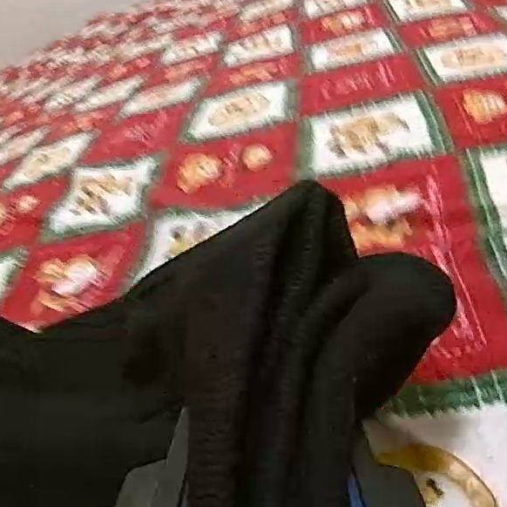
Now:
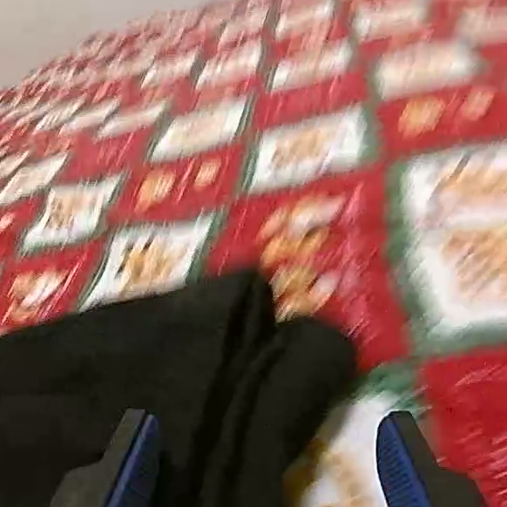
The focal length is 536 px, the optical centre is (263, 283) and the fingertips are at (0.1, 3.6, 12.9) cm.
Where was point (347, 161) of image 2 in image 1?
[415, 149]
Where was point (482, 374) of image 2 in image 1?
out of view
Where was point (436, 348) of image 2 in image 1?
out of view
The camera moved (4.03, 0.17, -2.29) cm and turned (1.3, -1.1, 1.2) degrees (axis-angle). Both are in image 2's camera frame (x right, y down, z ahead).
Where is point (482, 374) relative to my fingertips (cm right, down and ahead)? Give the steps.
Same point in image 1: out of view, so can't triangulate
Depth by eye ≈ 17.2 cm
Right of the camera ≈ 7.5 cm
Down from the camera ≈ 3.1 cm
Offset = (right, down, depth) - fingertips = (7.5, 3.1, 17.2) - (0.1, 3.6, 12.9) = (7.4, -0.5, 4.3) cm
Is that point where the fingertips would close? no
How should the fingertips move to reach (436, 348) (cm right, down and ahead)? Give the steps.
Same point in image 1: out of view, so can't triangulate
Depth by eye ≈ 18.8 cm
Right of the camera ≈ 6.3 cm
Down from the camera ≈ 2.4 cm
Offset = (right, down, depth) - fingertips = (6.3, 2.4, 18.8) - (0.1, 3.6, 12.9) = (6.2, -1.2, 5.9) cm
Is that point where the fingertips would close? no
